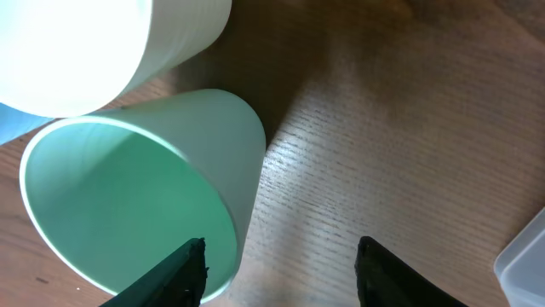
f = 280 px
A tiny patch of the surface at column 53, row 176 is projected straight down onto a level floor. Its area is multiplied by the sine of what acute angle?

7 degrees

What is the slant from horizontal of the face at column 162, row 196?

77 degrees

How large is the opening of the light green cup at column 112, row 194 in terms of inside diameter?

7 cm

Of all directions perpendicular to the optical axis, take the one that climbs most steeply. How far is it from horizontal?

27 degrees

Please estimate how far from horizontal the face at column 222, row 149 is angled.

83 degrees

